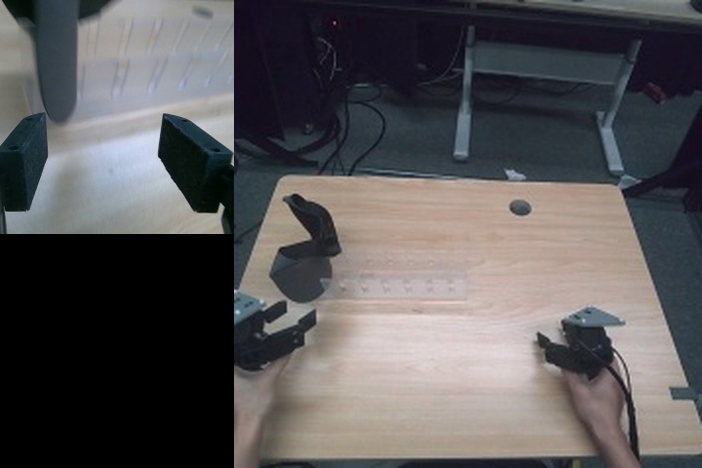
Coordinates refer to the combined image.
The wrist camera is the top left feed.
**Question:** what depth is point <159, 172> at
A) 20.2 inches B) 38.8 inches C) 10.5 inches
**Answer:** C

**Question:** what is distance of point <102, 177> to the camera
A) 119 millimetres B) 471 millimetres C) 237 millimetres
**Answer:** C

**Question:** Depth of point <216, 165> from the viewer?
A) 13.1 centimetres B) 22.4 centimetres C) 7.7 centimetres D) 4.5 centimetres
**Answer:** C

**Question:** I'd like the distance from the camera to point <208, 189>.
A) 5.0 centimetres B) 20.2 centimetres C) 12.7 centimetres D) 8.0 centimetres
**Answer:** D

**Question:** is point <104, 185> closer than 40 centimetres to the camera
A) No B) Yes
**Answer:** B

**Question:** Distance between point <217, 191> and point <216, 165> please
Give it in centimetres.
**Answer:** 1.1 centimetres

